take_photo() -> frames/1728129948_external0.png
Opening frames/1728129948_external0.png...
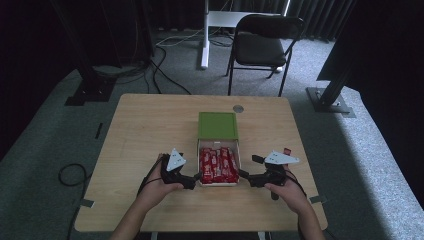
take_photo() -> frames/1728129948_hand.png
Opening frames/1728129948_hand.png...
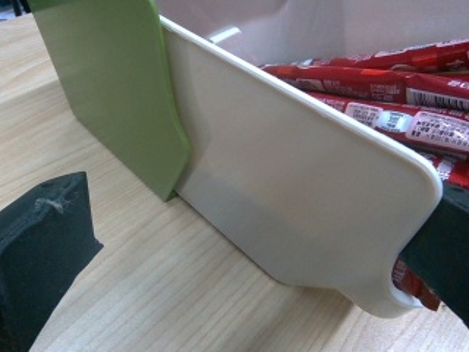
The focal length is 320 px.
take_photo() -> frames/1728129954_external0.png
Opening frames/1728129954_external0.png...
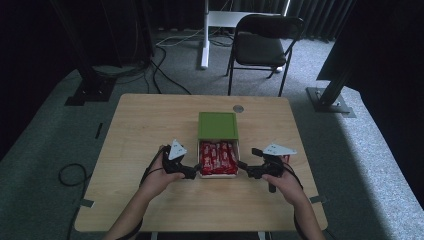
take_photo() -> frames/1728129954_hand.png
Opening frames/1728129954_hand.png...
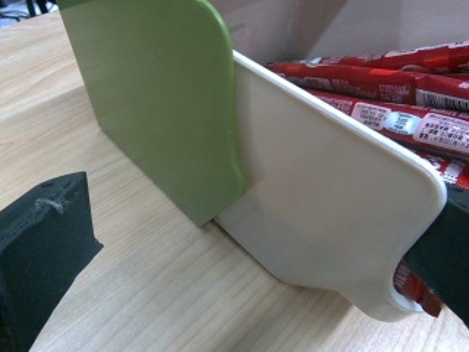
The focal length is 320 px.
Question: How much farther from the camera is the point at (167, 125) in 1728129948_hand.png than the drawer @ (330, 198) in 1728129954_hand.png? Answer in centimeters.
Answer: 4.4 centimeters

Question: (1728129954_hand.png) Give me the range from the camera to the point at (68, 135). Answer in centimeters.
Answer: about 23.2 centimeters

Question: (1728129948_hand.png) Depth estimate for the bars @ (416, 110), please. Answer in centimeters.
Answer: about 14.5 centimeters

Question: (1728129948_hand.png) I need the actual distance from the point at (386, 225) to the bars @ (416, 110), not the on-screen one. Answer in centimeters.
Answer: about 8.2 centimeters

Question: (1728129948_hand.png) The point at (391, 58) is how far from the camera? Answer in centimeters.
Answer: about 17.6 centimeters

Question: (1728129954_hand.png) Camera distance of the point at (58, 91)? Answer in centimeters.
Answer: about 26.6 centimeters

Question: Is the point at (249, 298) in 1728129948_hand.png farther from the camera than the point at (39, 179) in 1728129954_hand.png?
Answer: no

